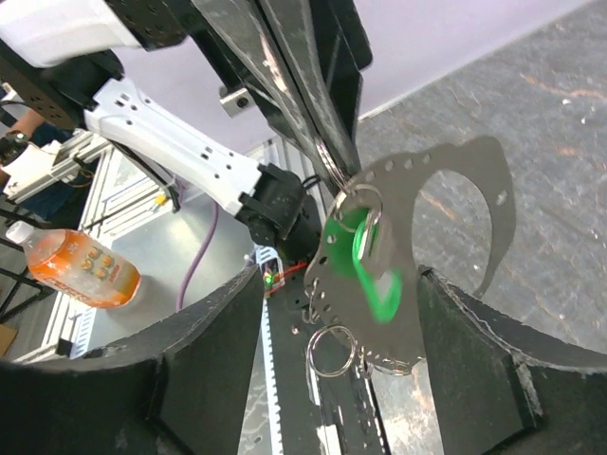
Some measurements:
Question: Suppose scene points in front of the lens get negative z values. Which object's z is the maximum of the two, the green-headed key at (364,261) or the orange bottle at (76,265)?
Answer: the green-headed key

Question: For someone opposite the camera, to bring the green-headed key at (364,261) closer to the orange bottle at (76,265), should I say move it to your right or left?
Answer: right

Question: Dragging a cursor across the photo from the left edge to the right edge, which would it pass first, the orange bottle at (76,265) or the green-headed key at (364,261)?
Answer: the orange bottle

